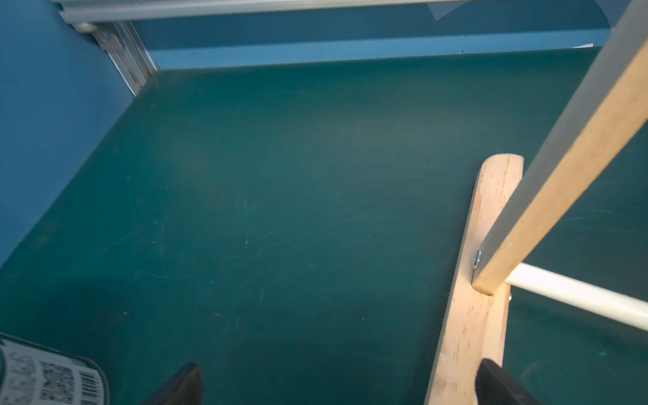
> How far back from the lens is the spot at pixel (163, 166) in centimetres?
27.0 cm
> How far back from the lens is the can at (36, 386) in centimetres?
12.2 cm
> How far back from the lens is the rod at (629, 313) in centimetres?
12.5 cm
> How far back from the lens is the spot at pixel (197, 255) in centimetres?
20.6 cm
